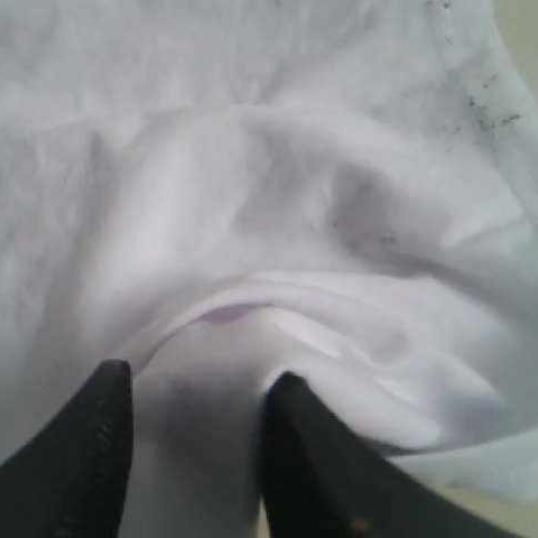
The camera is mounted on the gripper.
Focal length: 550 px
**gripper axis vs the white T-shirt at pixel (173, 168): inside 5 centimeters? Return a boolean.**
true

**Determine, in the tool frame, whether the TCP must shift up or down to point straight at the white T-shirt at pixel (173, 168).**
up

